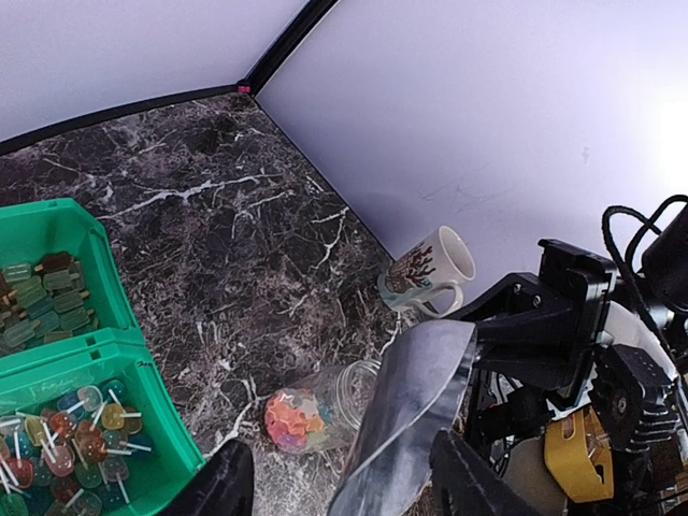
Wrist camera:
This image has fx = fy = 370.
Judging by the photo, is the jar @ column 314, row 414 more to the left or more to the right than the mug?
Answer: left
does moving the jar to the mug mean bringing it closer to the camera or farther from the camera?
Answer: farther
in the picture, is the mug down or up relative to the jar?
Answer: up
